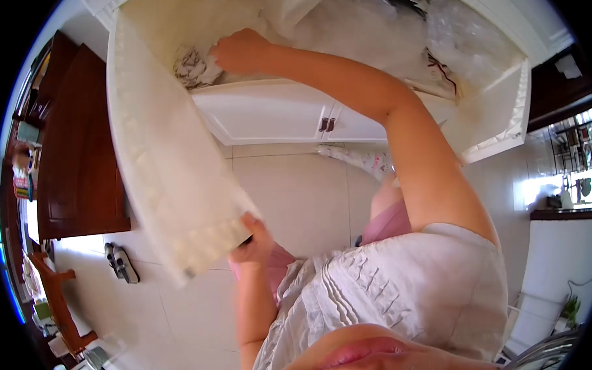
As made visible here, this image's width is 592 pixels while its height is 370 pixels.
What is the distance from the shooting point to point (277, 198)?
868 mm

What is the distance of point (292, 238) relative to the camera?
847 mm

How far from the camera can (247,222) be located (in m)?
0.24

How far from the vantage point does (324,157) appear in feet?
2.82

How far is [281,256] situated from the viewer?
0.55m

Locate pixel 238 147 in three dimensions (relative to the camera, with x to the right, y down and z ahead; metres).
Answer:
(-0.260, -0.170, 0.870)

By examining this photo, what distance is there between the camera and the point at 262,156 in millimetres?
871

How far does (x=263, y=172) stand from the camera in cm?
86.7

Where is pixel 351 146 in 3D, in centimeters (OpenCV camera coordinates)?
(24.3, -16.9, 85.0)

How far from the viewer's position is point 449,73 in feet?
1.38

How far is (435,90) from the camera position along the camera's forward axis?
44.6 cm
